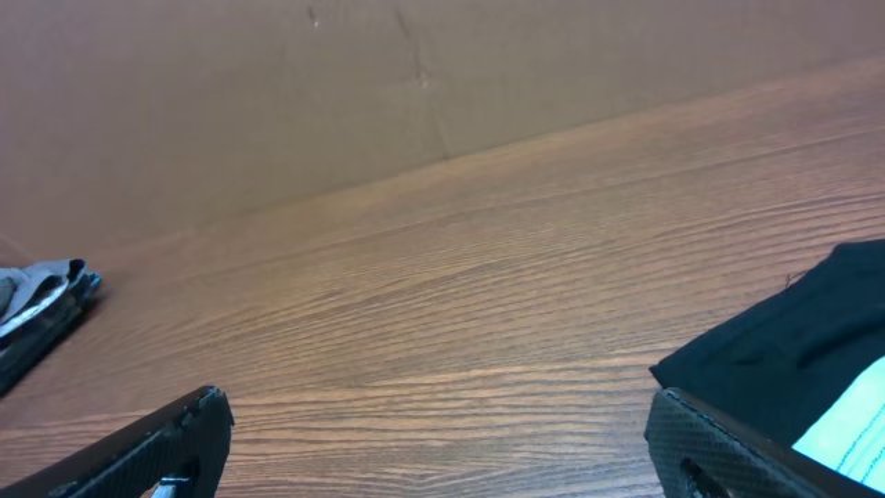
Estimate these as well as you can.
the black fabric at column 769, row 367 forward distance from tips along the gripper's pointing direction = 0.123 meters
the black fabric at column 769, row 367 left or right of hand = right
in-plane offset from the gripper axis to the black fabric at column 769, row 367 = 0.180 meters right, then 0.089 meters down
